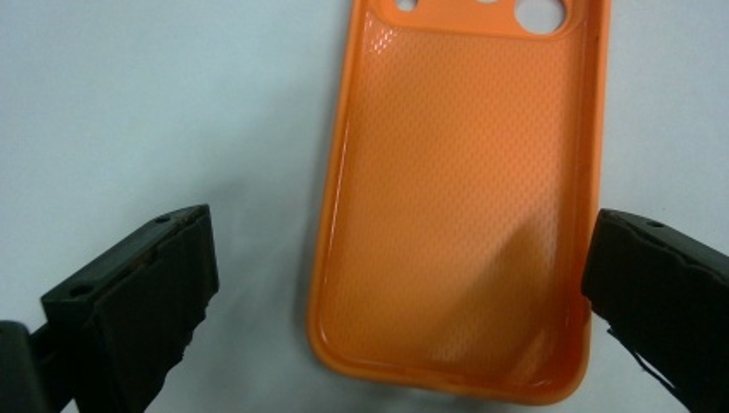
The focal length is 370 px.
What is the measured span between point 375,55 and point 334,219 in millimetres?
55

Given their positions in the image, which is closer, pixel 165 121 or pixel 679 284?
pixel 679 284

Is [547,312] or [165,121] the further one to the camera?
[165,121]

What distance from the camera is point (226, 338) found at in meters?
0.11

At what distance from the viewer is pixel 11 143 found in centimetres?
12.9

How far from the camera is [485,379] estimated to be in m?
0.10

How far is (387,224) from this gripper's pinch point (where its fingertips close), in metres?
0.003

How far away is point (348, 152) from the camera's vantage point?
4.60 inches

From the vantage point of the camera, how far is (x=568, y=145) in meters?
0.11

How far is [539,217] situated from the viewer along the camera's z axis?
0.11 metres

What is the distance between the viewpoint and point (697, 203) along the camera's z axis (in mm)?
109

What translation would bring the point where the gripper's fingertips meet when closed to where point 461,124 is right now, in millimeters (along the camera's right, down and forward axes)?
(21, -33, 2)

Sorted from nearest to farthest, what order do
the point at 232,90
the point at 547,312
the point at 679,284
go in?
the point at 679,284, the point at 547,312, the point at 232,90

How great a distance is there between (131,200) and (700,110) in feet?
0.60

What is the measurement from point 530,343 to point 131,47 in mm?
163

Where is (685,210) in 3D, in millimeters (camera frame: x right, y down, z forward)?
(94, 1, 109)

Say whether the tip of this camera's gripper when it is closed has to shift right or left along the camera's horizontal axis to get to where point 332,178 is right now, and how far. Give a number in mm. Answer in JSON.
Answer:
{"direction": "left", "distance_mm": 19}

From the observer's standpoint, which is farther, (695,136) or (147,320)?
(695,136)

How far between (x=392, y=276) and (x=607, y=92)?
8.8 centimetres

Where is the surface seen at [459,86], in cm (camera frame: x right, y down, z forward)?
(3.0, -3.8, 11.8)

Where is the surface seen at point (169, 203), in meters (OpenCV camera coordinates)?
(-0.064, -0.001, 0.121)

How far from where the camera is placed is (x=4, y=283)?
4.78 inches

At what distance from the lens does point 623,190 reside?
0.11 meters

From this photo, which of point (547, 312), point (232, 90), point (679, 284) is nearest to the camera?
point (679, 284)

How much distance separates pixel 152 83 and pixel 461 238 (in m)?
0.12

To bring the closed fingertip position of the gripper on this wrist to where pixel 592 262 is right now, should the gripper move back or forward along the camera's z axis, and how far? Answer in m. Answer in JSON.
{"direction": "back", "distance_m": 0.033}
